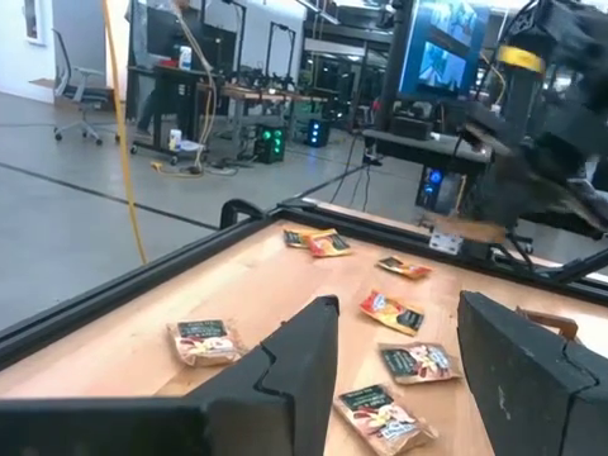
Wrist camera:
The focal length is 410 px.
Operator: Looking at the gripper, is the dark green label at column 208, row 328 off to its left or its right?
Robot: Left, that's it.
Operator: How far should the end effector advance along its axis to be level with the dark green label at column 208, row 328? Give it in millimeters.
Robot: 252 mm or so.
